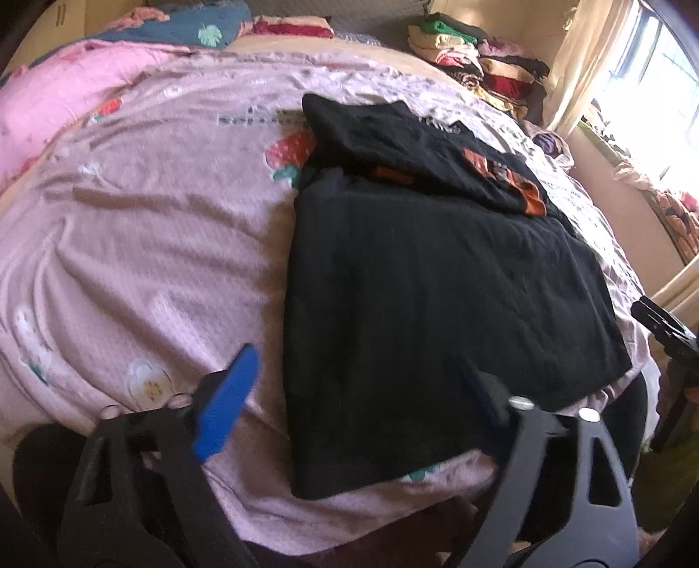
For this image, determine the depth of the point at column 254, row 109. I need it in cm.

28.5 centimeters

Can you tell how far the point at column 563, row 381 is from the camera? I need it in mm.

164 millimeters

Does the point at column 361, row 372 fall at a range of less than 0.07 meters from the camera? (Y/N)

N

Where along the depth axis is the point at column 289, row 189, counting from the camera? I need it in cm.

21.2 centimeters

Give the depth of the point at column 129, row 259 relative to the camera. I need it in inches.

5.3 inches

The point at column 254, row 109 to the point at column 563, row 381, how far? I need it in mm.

454 millimeters

